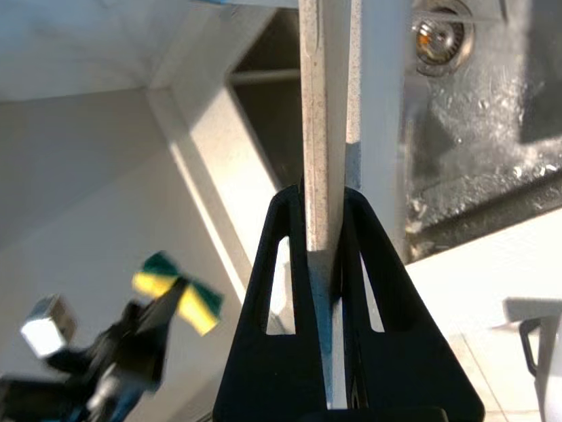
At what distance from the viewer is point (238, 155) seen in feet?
2.93

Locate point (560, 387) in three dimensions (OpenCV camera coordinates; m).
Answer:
(0.789, 0.499, 1.224)

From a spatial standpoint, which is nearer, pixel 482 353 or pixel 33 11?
pixel 33 11

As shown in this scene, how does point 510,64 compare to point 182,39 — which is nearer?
point 510,64

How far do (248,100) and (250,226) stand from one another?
25.9cm

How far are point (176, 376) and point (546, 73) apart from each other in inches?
30.58

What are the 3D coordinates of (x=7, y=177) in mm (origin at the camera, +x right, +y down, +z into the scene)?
(-511, -64, 803)

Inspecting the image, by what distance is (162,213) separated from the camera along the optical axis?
3.063 ft

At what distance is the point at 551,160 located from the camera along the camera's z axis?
0.61m

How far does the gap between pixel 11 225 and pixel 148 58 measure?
0.45 m

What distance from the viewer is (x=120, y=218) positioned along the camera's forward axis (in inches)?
34.71

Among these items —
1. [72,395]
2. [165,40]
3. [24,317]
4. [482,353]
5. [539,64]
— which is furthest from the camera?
[482,353]

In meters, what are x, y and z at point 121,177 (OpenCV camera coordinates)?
(-0.339, -0.072, 0.920)

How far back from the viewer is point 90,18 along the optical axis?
30.14 inches

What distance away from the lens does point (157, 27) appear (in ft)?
2.82

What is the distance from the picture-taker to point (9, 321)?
0.72 meters

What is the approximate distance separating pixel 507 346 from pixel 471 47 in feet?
4.20

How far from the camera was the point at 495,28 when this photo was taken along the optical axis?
0.64 metres

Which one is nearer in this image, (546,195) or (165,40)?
(546,195)

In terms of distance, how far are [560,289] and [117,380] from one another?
461 mm

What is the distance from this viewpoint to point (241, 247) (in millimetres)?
957

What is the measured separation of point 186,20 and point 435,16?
473mm

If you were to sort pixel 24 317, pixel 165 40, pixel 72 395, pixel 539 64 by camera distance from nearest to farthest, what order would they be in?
pixel 72 395 → pixel 539 64 → pixel 24 317 → pixel 165 40
